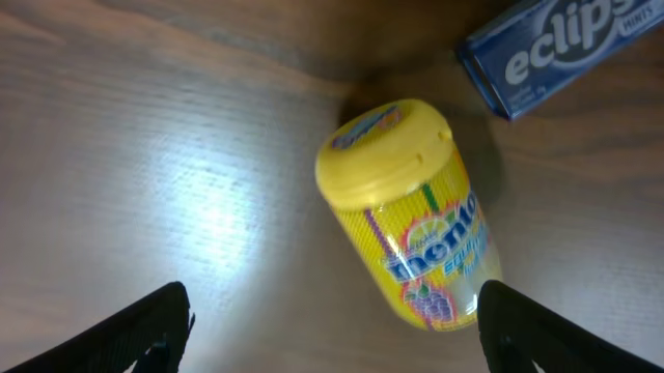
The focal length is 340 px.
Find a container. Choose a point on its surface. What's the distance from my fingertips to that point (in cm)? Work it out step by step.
Where the fingertips would meet: pixel (328, 308), depth ≈ 9.5 cm
Container: pixel (392, 181), depth ≈ 12.1 cm
Forward = object depth - fingertip depth = 12.1 - 9.5 = 2.6 cm
Right of the fingertips ≈ 2.3 cm
Down from the fingertips ≈ -3.6 cm
Total distance = sqrt(forward^2 + right^2 + down^2) = sqrt(2.6^2 + 2.3^2 + (-3.6)^2) = 5.0 cm
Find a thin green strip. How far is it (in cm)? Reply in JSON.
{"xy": [427, 192], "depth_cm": 12.2}
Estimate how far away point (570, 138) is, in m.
0.169
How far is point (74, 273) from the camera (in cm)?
20.3
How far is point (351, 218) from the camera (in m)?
0.134
